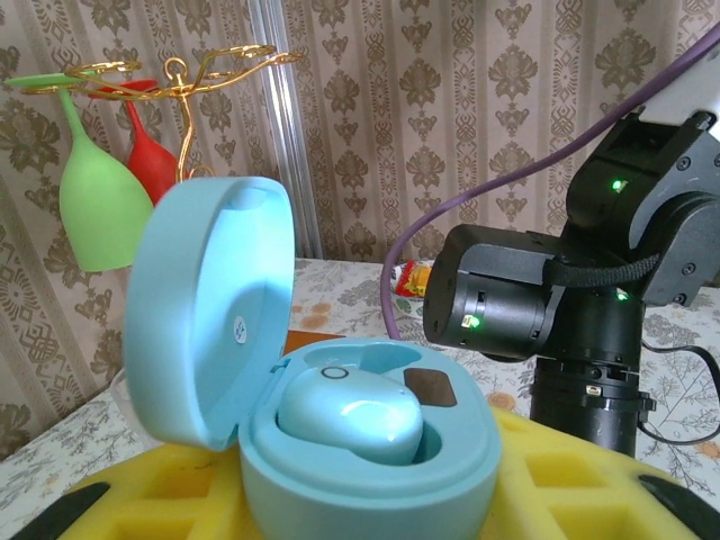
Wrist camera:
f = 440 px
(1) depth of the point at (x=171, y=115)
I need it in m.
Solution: about 0.609 m
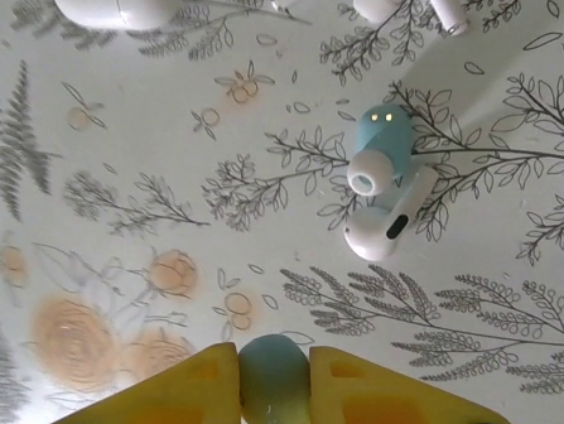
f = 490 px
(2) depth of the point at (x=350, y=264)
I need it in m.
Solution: about 0.158 m
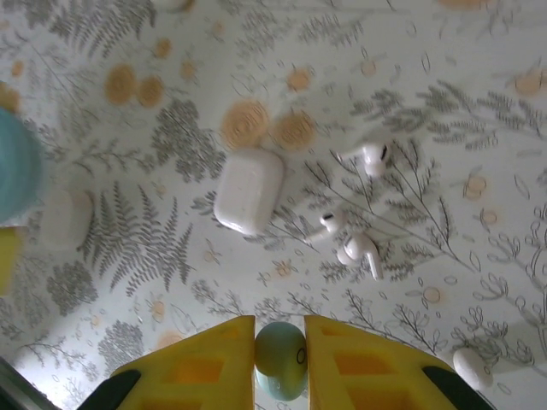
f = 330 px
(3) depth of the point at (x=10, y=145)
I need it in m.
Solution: about 0.092 m
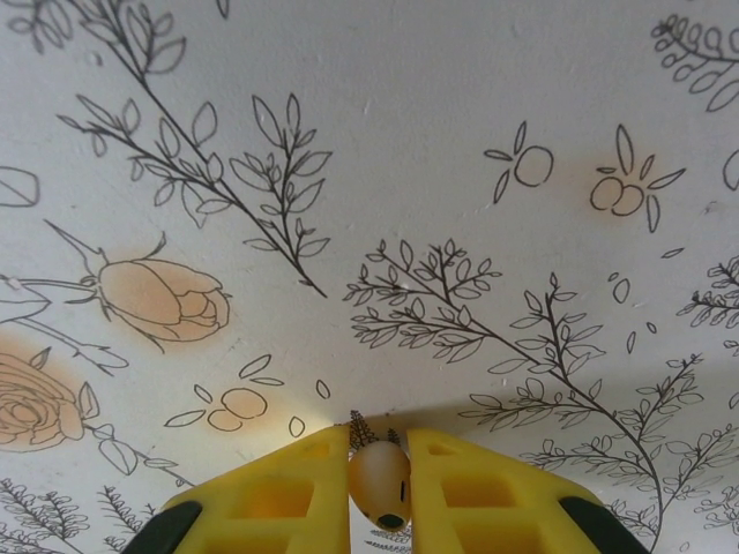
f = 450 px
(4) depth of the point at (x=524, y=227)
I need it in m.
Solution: about 0.068 m
